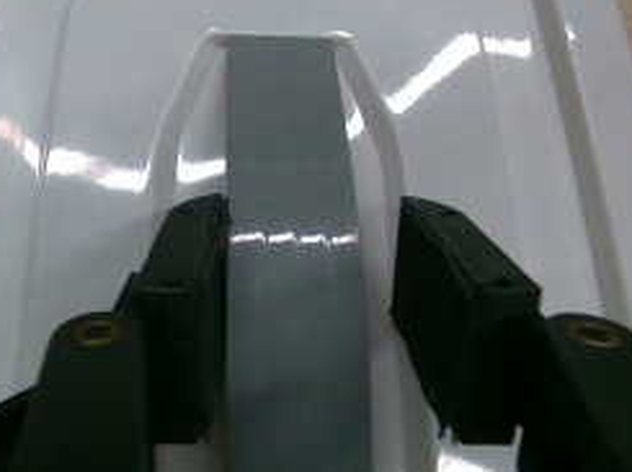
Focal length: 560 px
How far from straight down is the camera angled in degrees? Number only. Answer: 17
